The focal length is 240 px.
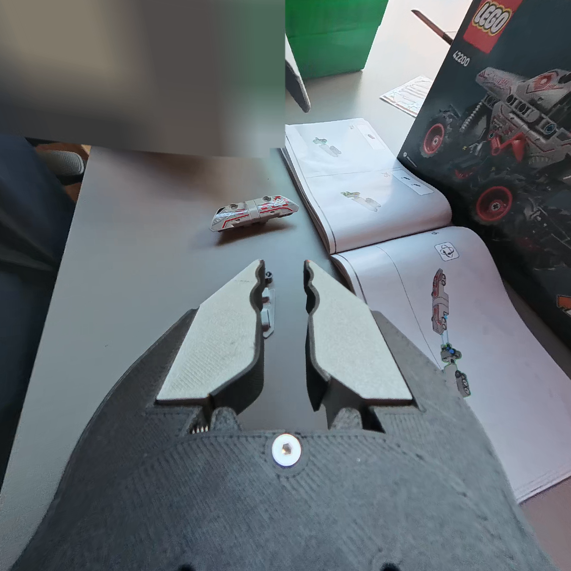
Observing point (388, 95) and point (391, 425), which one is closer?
point (391, 425)

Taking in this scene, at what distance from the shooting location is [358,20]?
1.048ft

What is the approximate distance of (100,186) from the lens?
246mm

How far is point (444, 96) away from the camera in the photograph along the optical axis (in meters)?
0.211

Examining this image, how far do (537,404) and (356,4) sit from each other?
0.466 m

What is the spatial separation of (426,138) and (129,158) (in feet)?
1.035

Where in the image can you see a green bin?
(333, 37)

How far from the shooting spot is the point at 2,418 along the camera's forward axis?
0.156 metres

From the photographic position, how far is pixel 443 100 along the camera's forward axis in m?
0.213

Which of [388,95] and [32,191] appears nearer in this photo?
[32,191]

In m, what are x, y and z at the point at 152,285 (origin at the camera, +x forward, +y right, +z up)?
(0.197, -0.109, 0.000)

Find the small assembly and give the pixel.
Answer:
(268, 309)

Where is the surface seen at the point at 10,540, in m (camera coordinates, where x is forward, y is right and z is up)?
(0.125, -0.143, -0.133)

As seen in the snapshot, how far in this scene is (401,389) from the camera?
66 millimetres

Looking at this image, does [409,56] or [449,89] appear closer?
[449,89]

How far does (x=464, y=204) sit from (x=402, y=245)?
0.079 metres

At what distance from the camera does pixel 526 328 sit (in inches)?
7.51

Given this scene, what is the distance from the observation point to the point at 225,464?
0.156 ft

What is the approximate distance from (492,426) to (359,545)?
18.1 centimetres
